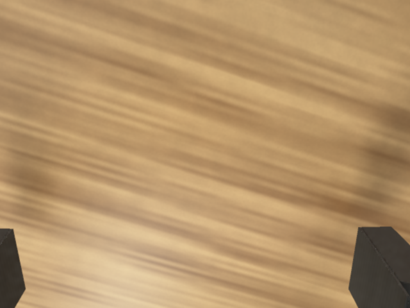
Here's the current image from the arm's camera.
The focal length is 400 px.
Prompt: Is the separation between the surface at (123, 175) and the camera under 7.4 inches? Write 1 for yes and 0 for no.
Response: 1

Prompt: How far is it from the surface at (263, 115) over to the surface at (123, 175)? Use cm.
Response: 4.4

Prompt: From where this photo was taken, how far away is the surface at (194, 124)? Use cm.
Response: 11.1

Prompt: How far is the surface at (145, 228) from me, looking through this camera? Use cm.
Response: 12.4

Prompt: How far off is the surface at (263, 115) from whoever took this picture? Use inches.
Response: 4.4

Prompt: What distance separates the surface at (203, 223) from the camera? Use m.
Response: 0.124

